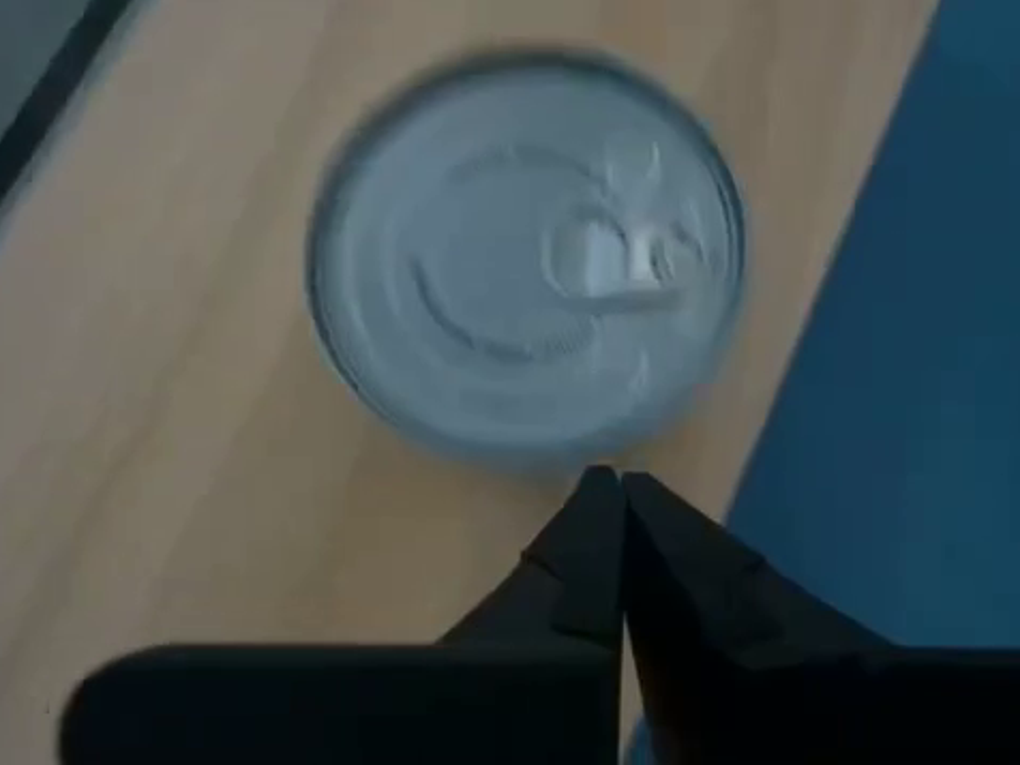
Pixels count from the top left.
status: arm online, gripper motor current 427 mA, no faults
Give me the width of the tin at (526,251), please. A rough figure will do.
approximately 8 cm

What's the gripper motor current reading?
427 mA

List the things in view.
Pull-tab can, wood surface, blue surface, black gripper fingers

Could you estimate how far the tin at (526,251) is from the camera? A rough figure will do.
approximately 13 cm

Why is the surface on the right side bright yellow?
It isn't yellow, it's dark blue.

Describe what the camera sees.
A blurry, dim top-down view of a closed pull-tab can on a light wood surface, with dark gripper fingers at the bottom and a blue area on the right.

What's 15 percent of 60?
15 percent of 60 is 9.

